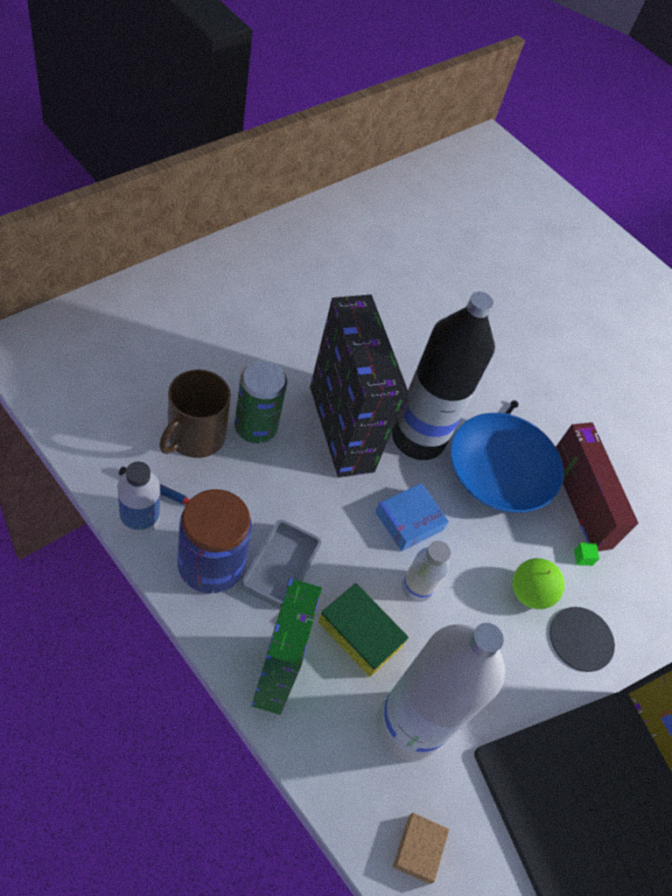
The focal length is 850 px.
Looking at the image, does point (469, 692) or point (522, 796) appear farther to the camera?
point (522, 796)

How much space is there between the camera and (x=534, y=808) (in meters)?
1.032

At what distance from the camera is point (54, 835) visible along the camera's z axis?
161.2 cm

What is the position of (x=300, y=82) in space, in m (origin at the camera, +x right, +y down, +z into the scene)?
(-0.128, -1.316, 3.052)

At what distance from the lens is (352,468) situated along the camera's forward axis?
4.076ft

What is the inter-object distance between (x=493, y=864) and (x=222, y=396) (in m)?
0.700

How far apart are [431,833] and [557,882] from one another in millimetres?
159

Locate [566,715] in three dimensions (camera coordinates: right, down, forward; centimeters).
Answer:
(30.1, 34.8, 110.4)

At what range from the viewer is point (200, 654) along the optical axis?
42.37 inches

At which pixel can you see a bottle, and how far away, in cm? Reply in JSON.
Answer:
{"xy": [445, 380], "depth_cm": 113.9}

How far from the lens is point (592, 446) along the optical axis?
1264mm

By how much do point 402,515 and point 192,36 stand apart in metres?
1.225

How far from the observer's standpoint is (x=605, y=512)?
1217 mm

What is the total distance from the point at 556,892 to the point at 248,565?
21.43 inches

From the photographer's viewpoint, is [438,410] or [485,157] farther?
[485,157]

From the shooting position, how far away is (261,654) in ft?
3.576

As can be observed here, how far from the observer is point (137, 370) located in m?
1.299

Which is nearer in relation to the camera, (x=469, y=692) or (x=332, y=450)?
(x=469, y=692)
